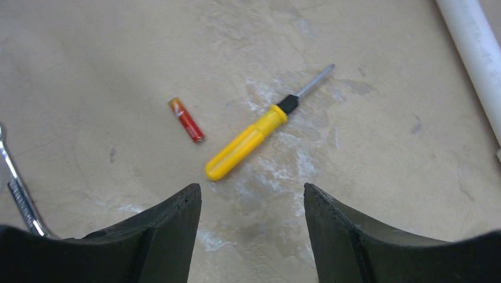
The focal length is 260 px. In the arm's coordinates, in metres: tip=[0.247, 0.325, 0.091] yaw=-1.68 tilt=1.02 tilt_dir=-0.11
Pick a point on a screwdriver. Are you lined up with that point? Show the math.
Screwdriver: pixel (247, 141)
Going straight down, the gripper lands at: (252, 192)
Gap right in the picture ~ -0.004 m
Gap up in the picture ~ 0.040 m
Picture right, in the arm's axes = (cos(yaw), sin(yaw)) = (cos(-1.68), sin(-1.68)) = (-0.109, -0.994)
Picture up, in the arm's axes = (-sin(yaw), cos(yaw)) = (0.994, -0.109)
Move = gap right * picture right + gap up * picture up = -0.004 * (-0.109, -0.994) + 0.040 * (0.994, -0.109) = (0.040, 0.000) m
New position = tip + move = (0.247, 0.325) + (0.040, 0.000) = (0.287, 0.325) m
Distance to move = sqrt(0.040**2 + 0.000**2) = 0.040 m
Lined up (within 0.02 m)? 0.040 >= 0.02, so no
